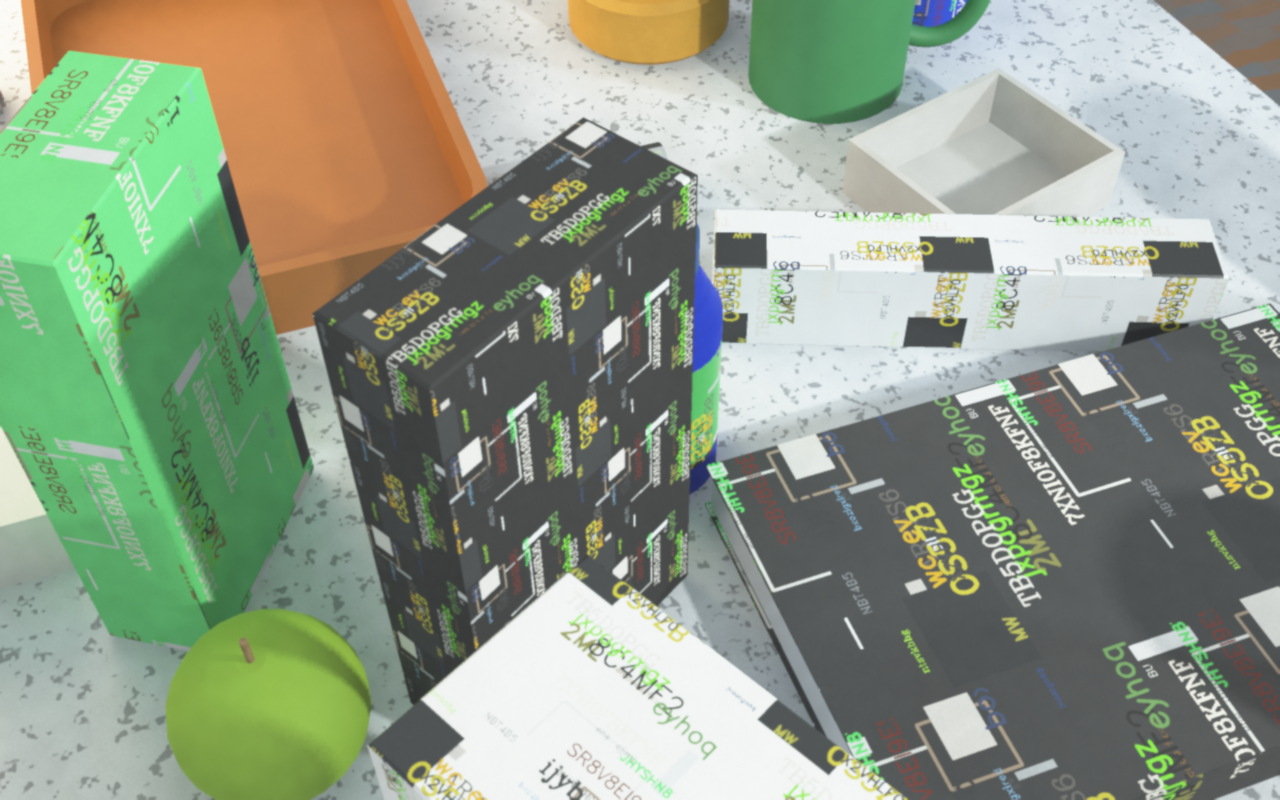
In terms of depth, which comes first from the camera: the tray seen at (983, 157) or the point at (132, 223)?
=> point at (132, 223)
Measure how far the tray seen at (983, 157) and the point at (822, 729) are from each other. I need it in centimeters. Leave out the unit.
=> 31.1
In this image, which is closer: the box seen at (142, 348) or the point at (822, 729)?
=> box seen at (142, 348)
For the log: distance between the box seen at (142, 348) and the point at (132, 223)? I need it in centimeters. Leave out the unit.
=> 3.7
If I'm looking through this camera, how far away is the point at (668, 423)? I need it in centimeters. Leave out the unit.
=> 43.3
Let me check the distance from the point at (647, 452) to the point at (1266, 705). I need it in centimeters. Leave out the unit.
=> 21.1
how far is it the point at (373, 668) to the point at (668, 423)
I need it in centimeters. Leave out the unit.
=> 14.0
